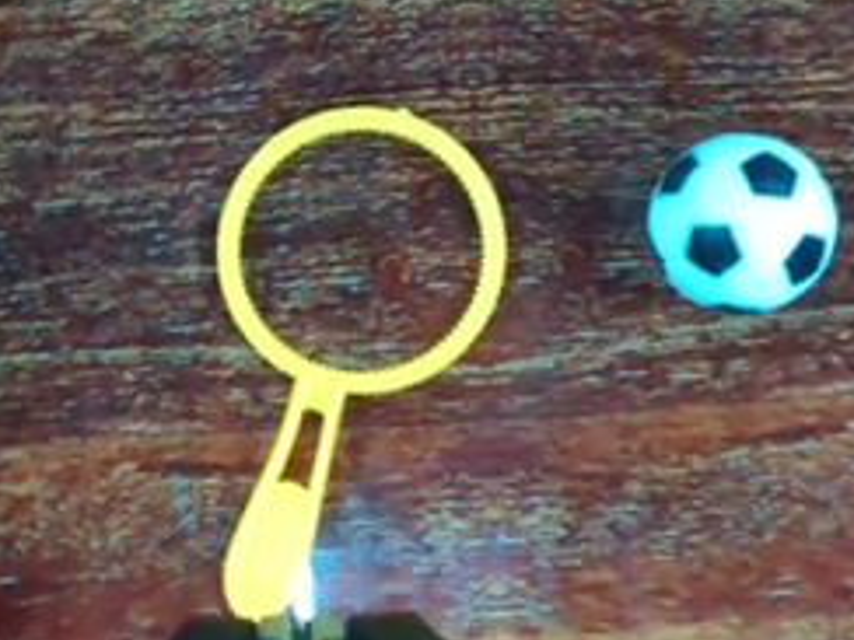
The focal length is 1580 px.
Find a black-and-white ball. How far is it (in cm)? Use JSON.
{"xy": [740, 204], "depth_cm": 28.8}
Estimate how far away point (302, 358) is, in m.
0.32
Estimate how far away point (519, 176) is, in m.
0.32
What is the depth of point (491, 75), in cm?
31.8
